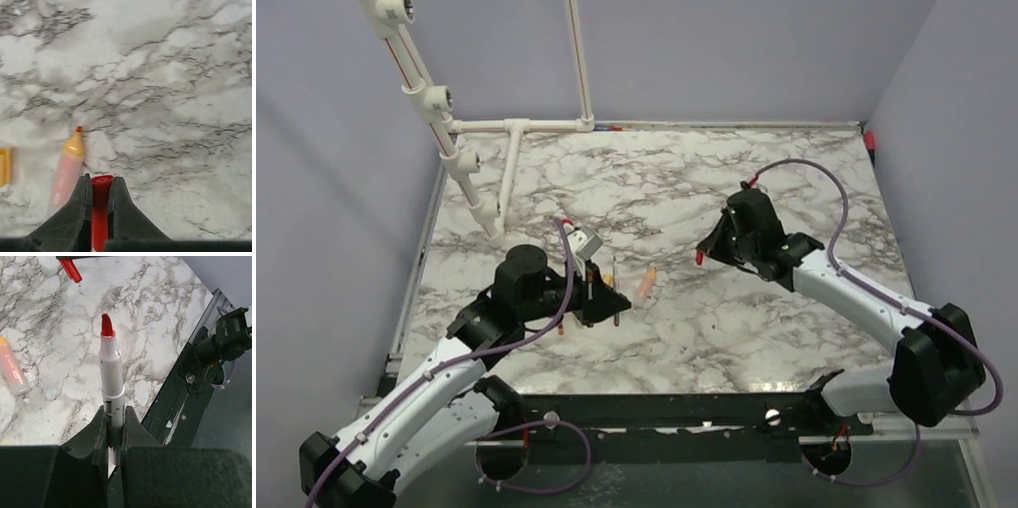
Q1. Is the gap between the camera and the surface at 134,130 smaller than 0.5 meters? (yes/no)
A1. Yes.

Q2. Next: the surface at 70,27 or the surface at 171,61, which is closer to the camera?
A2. The surface at 171,61.

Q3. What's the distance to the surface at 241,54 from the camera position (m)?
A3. 0.223 meters.

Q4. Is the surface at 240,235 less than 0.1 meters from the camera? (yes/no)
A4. No.

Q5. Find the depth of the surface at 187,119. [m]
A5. 0.247 meters.

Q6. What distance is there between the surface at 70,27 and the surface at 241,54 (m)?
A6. 0.153 meters.

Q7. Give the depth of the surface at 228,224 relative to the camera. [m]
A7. 0.241 meters.

